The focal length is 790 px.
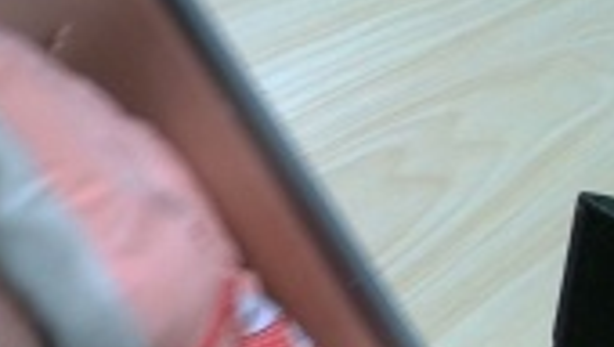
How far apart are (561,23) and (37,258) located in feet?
1.11

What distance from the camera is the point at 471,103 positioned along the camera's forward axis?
1.201 ft

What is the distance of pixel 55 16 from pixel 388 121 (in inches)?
6.07

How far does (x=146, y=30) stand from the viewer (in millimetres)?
225

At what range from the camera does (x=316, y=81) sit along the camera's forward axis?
0.34 m

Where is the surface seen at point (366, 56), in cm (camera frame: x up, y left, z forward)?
(5.1, -2.5, 35.3)

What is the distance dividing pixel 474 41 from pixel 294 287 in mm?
214

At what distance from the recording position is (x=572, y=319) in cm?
10.0

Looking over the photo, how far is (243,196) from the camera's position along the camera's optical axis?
0.707ft

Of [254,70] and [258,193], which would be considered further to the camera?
[254,70]

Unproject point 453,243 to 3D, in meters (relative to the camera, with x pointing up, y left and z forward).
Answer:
(-0.029, -0.058, 0.326)

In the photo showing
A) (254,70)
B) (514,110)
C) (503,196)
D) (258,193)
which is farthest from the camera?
(514,110)

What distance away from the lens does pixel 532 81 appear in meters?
0.39

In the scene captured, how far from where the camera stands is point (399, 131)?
0.34m

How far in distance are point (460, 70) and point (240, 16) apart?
0.11 m

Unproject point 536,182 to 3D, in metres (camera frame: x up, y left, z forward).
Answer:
(-0.004, -0.099, 0.360)

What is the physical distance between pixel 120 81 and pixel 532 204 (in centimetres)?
19.4

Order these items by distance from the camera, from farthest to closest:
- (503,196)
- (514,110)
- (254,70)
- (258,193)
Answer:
(514,110)
(503,196)
(254,70)
(258,193)

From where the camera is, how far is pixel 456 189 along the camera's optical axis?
0.34 metres

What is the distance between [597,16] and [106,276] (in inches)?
14.04

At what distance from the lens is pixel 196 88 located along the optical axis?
0.22 m

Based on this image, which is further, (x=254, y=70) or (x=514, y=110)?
(x=514, y=110)
